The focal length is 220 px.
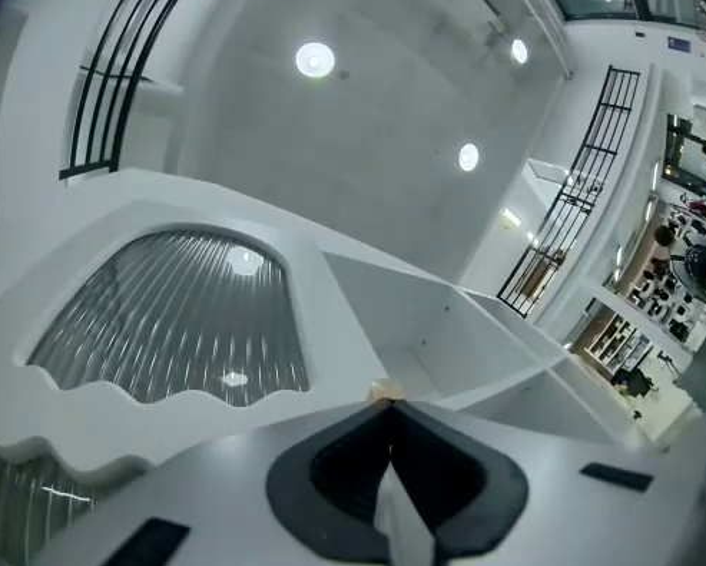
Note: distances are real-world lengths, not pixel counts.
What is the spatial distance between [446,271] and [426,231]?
1.392m

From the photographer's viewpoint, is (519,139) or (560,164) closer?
(560,164)

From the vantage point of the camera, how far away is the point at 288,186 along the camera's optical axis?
4225mm

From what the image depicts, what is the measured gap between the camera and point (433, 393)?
19.80 inches

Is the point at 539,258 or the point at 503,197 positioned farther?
the point at 503,197

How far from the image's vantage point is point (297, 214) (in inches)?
180.95

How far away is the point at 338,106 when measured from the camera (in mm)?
3533

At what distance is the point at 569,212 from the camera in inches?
130.70

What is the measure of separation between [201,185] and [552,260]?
5462 millimetres

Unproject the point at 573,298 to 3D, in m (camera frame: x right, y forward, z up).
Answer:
(4.150, 2.868, -0.244)

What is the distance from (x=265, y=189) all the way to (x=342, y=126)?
1938 mm

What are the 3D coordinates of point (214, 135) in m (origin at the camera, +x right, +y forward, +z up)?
(-2.543, 3.241, 2.623)

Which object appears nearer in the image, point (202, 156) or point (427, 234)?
point (202, 156)

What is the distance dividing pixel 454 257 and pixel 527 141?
12.380 ft

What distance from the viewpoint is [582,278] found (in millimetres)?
2504

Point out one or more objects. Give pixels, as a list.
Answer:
- knob (384,393)

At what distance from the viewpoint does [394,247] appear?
5.473m

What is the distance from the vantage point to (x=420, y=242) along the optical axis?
5.471 metres
